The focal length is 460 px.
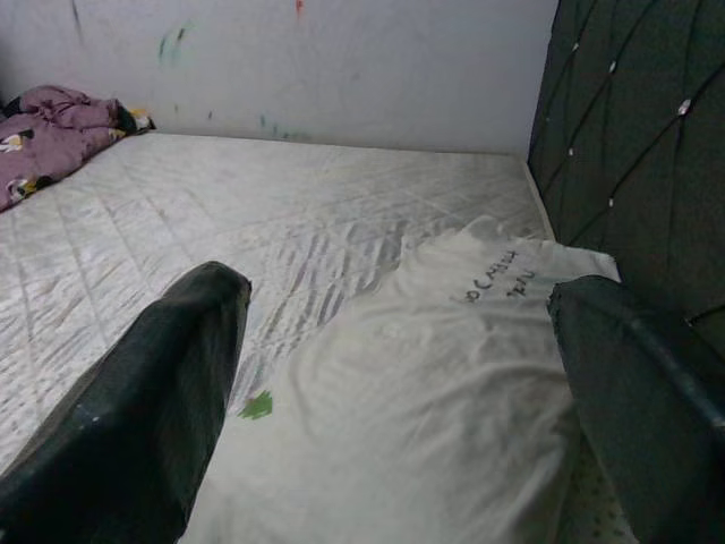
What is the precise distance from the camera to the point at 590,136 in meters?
0.81

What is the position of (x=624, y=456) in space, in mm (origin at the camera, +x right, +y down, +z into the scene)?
(43, 31, 77)

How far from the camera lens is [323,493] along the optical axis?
0.39 metres

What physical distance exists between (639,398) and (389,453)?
13.90 inches

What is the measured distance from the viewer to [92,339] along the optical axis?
2.373ft

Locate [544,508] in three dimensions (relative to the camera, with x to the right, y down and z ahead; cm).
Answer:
(14.9, 19.7, 37.9)

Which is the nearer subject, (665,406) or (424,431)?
(665,406)

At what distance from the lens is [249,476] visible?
1.378 feet

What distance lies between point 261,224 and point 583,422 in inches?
38.76

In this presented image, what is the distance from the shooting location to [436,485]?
14.65 inches

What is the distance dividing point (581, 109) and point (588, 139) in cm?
9.0

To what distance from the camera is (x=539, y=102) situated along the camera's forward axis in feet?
4.09

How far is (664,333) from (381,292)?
0.52 metres

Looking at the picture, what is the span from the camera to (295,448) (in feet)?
1.38

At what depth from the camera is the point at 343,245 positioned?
958 millimetres

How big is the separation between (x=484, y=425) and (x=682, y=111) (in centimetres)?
41.9

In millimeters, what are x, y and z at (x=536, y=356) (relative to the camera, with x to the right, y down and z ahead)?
(179, 91, 478)

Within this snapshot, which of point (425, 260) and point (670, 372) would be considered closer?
point (670, 372)

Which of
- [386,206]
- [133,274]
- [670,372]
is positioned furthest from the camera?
[386,206]

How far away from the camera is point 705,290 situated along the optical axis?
447 millimetres

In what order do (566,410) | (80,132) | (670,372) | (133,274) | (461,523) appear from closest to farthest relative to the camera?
(670,372) → (461,523) → (566,410) → (133,274) → (80,132)

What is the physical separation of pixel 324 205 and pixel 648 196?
0.70m
